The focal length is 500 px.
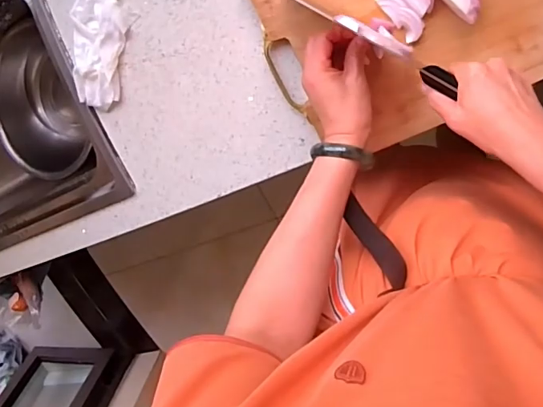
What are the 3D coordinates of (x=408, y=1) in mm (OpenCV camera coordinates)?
(143, -214, 480)

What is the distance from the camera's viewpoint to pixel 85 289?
200.3 cm

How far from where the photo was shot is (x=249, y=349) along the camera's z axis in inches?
15.03

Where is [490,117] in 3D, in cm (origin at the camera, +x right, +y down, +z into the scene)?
(18.7, -7.1, 39.0)

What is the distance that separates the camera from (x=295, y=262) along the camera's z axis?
45.6 centimetres

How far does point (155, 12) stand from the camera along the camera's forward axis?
0.571m

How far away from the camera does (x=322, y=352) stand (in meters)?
0.317

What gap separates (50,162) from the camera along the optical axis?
83.1 cm

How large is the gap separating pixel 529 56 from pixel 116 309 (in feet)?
6.357

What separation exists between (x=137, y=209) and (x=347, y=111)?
37.3 cm

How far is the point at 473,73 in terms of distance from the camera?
39.9 cm

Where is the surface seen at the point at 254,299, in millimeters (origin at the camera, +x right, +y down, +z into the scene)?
(-17, 89, 450)

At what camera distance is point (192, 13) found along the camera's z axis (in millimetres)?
564

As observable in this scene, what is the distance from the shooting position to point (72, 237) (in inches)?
30.30
